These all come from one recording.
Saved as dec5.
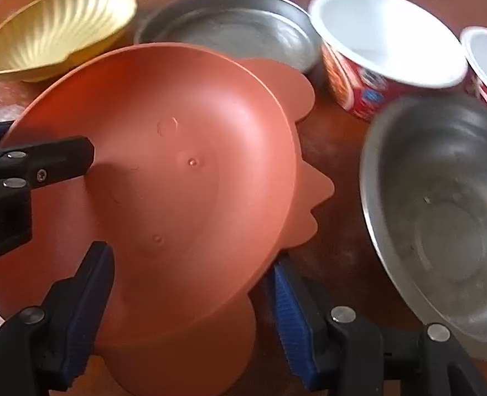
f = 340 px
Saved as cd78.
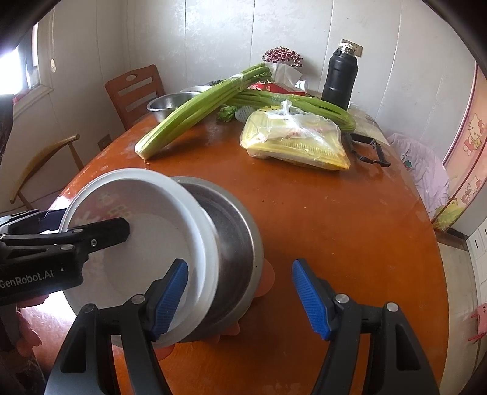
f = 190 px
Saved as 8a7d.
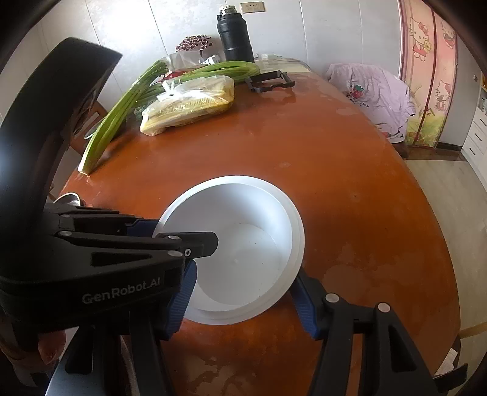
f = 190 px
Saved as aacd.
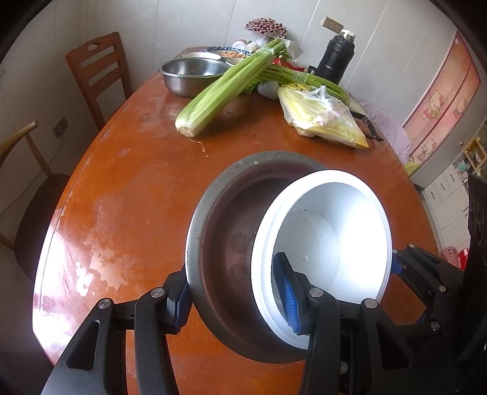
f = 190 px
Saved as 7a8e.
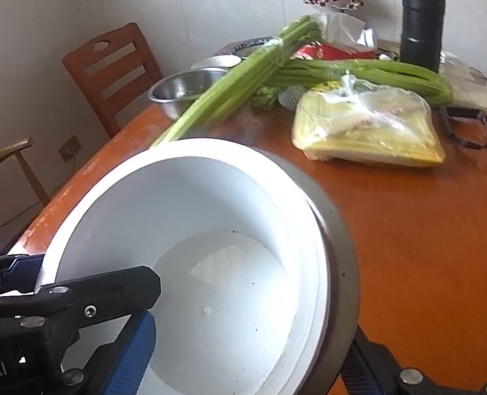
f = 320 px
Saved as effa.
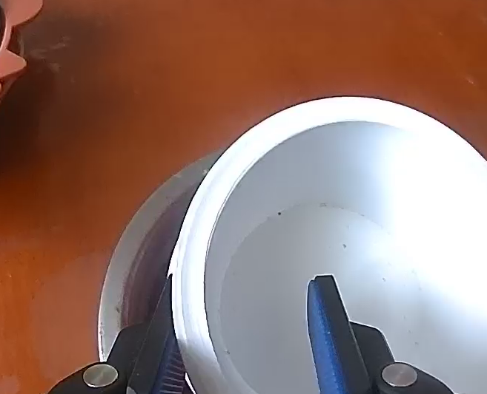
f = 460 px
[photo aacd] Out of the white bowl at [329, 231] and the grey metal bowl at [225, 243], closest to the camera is the grey metal bowl.
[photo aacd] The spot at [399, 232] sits 0.284 metres from the camera.
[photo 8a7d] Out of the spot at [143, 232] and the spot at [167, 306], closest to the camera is the spot at [167, 306].
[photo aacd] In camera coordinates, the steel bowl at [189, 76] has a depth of 0.287 metres.
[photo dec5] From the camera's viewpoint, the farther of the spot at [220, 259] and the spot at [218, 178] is the spot at [218, 178].
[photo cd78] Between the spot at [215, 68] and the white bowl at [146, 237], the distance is 1.125 metres.
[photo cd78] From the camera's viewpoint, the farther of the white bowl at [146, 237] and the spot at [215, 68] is the spot at [215, 68].
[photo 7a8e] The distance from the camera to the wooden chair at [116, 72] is 1.090 metres.
